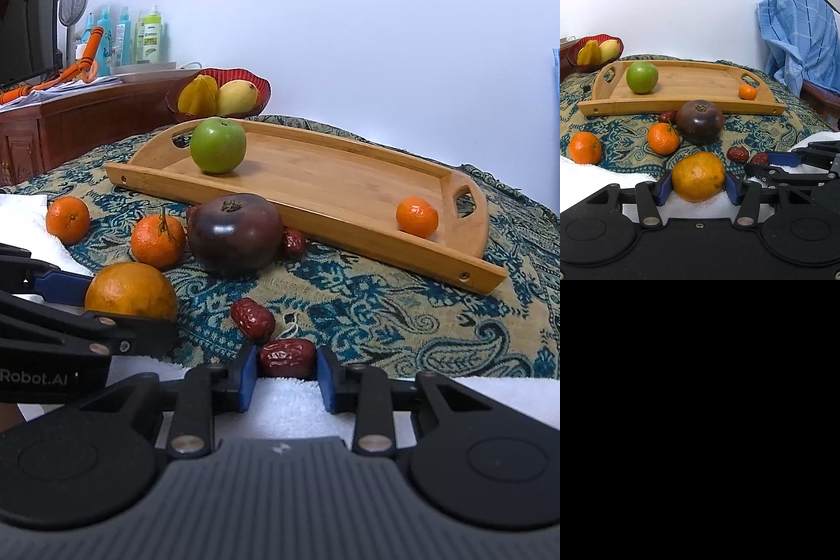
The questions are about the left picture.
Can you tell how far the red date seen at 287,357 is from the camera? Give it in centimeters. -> Approximately 13.1 centimeters.
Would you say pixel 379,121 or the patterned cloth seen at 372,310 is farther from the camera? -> pixel 379,121
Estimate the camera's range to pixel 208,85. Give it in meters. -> I'd say 0.498 meters.
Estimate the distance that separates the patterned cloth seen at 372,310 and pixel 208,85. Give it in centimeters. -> Straight line: 51.5 centimeters.
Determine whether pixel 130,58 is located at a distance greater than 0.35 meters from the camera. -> Yes.
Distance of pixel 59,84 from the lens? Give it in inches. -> Close to 21.1 inches.
